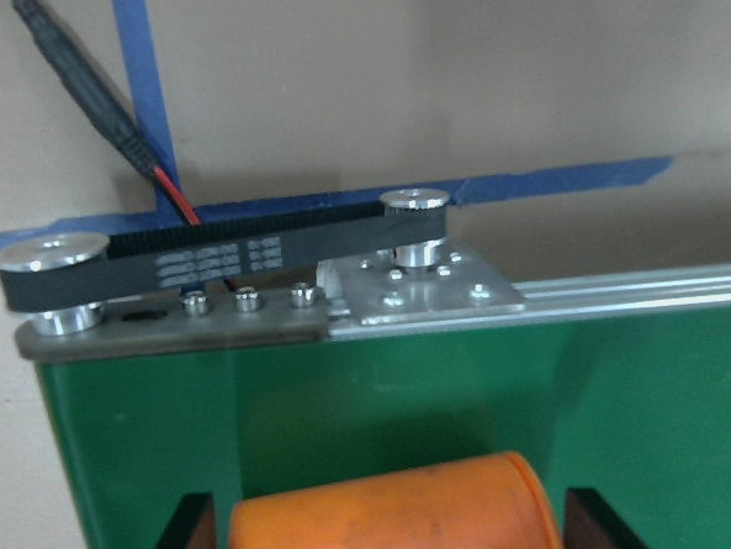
- Left or right of the gripper: the orange cylinder at pixel (464, 524)?
(a) right (b) left
- (a) right
- Depth reading at the orange cylinder at pixel (464, 524)?
(a) 6.5 cm (b) 21.5 cm (c) 14.4 cm (d) 9.7 cm
- (c) 14.4 cm
